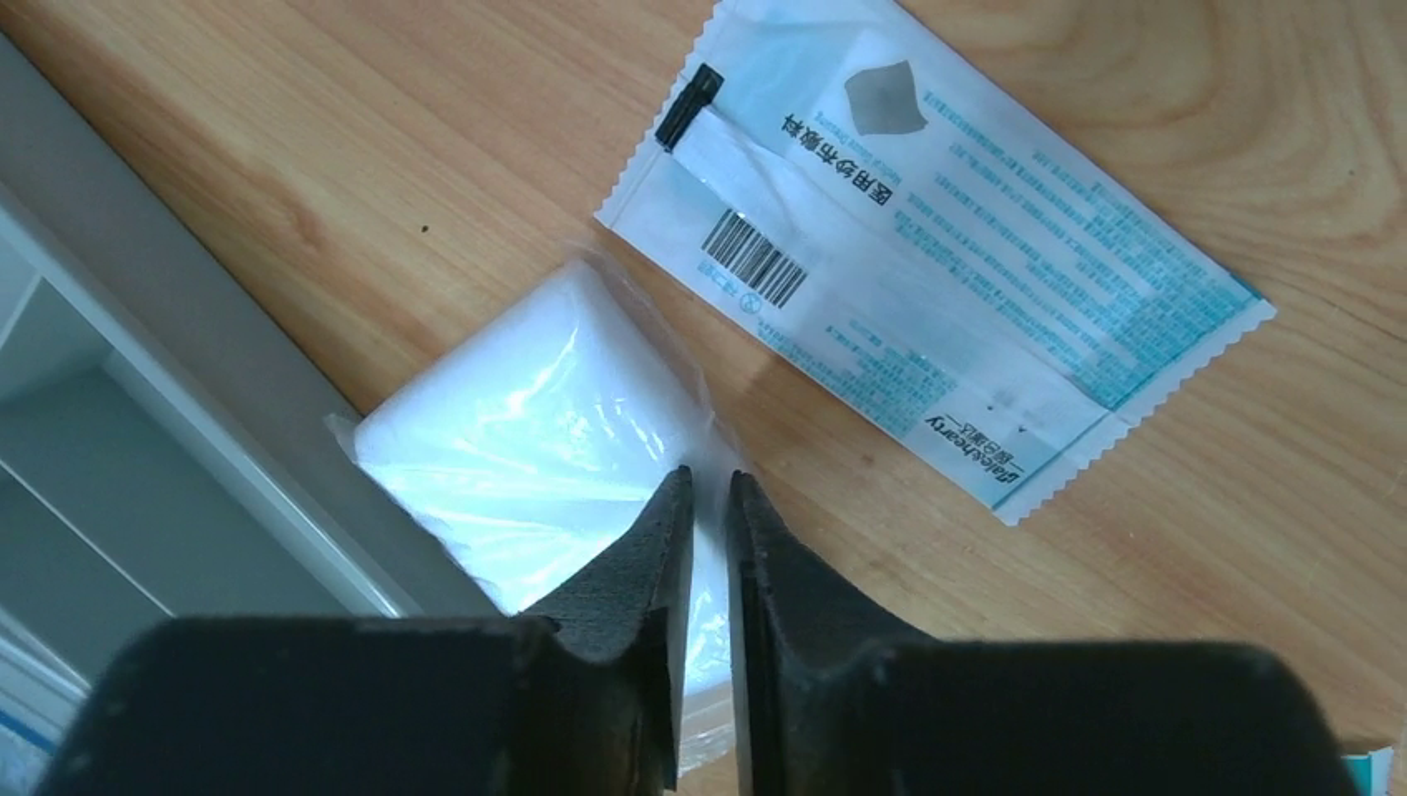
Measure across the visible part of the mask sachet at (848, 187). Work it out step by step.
Physical span ≈ 10.5 cm
Edges: (684, 65), (1150, 414)
Span in the image = sqrt((1150 - 684)^2 + (414 - 65)^2) = 582 px
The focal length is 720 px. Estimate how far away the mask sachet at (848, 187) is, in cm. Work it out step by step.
Depth = focal length * physical span / span in the image = 720 * 10.5 / 582 = 13.0 cm
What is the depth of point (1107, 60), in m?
0.109
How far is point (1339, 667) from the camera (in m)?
0.144
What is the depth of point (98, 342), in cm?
18.9
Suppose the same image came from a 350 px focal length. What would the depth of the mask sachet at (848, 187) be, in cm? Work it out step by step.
Depth = focal length * physical span / span in the image = 350 * 10.5 / 582 = 6.3 cm
